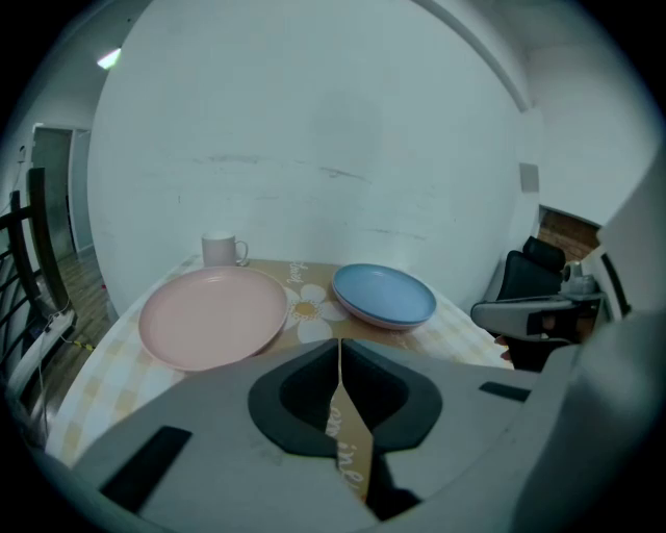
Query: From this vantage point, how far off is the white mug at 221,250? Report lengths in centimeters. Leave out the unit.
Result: 31.1
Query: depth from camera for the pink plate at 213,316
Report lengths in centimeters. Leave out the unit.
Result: 22.1
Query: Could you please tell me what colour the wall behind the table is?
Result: The wall behind the table is white.
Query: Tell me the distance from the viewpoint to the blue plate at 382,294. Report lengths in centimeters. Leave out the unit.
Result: 39.6
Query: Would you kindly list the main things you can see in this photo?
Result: I can see a mug, plates, a table with a checked and floral cloth, a wall, an office chair and a doorway.
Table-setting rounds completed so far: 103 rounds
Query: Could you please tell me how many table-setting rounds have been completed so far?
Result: So far, 103 rounds have been completed.
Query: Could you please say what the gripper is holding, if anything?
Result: The gripper doesn't appear to be holding anything.
